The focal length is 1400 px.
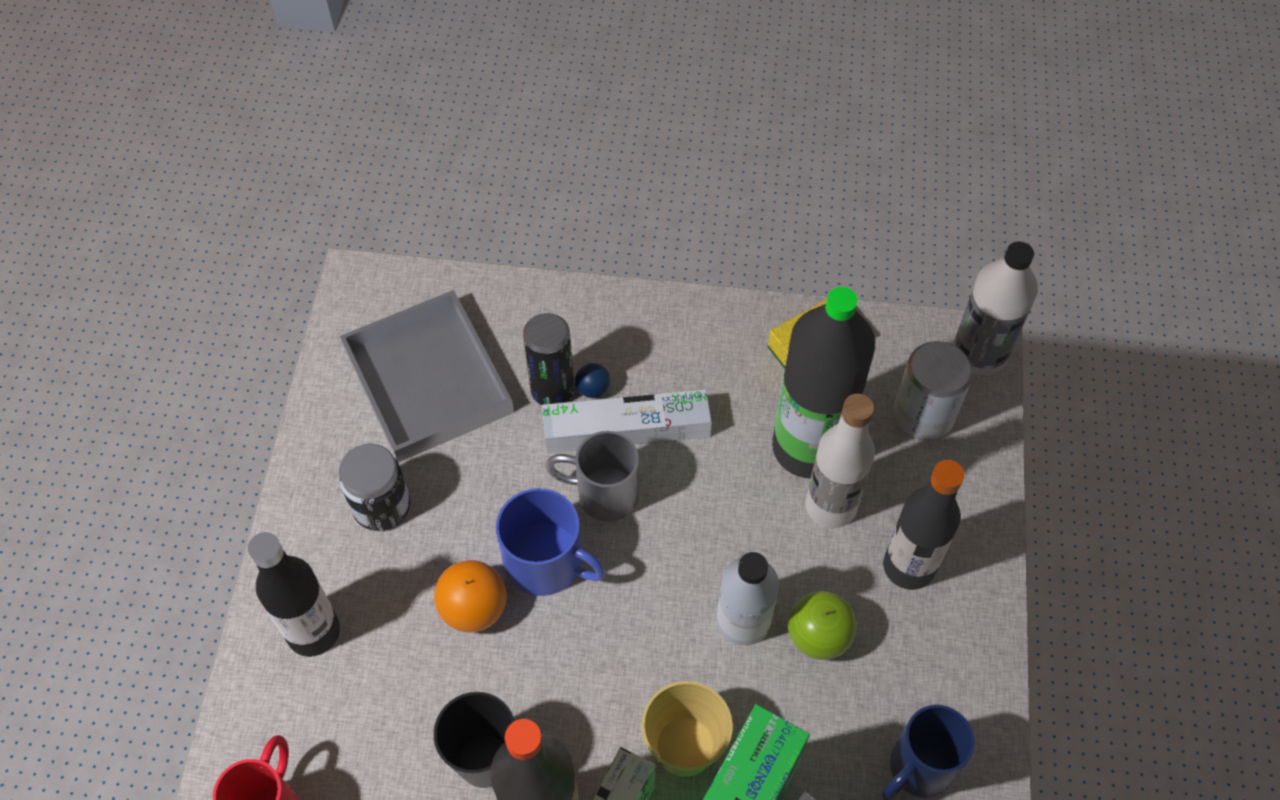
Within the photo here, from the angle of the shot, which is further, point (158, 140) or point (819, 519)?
point (158, 140)

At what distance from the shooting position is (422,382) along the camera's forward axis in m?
1.690

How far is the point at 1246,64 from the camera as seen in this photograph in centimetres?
313.5

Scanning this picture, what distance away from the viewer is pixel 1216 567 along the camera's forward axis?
99.95 inches

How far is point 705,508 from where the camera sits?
1.611 metres

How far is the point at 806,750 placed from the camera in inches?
57.99

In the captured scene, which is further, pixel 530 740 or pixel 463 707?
pixel 463 707

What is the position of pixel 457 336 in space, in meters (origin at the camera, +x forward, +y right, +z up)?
(1.722, -0.224, 0.078)

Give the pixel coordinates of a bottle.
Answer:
(842, 466)

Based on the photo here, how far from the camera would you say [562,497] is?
1518mm

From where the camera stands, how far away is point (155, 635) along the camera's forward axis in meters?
2.475

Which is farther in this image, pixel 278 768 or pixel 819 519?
pixel 819 519

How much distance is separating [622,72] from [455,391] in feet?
5.314

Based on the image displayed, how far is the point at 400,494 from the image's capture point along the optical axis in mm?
1555

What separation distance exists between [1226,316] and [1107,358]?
0.895ft

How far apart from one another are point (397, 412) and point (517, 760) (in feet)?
1.933

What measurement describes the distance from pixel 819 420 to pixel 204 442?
1.545 metres

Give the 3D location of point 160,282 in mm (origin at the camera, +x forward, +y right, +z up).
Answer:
(2845, -974, 239)
